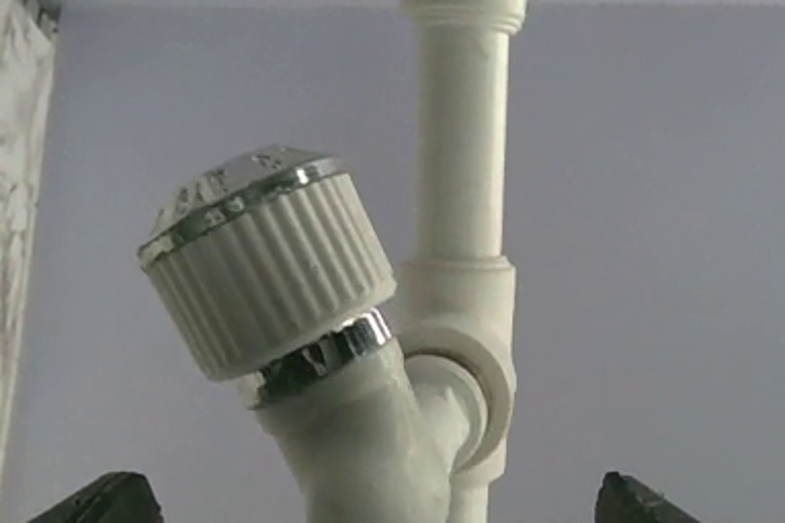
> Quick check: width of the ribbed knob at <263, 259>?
roughly 3.6 centimetres
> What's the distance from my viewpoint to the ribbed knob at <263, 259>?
Its depth is about 13.8 centimetres.
